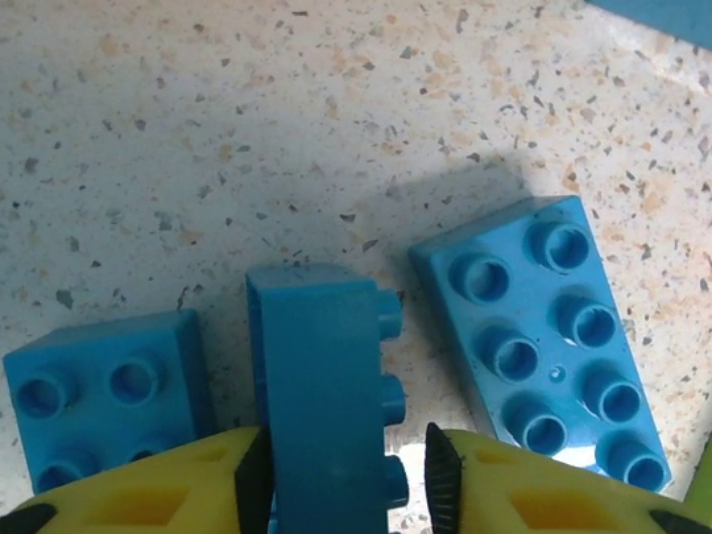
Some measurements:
> Is the spot at pixel (500, 368) more in the foreground than the spot at pixel (677, 434)? Yes or no?
yes
> Is the upright blue brick seen at (323, 385) more in the foreground than the spot at pixel (157, 141)? Yes or no?
yes
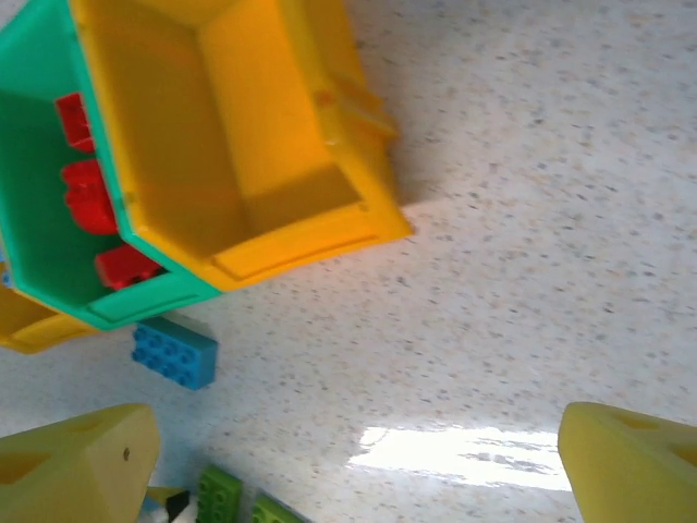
> Is the blue brick seen at (174, 351) more in the foreground than the spot at pixel (674, 376)? Yes or no?
no
> Is the spot at pixel (244, 374) more in the foreground than the spot at pixel (566, 376)? Yes or no?
no
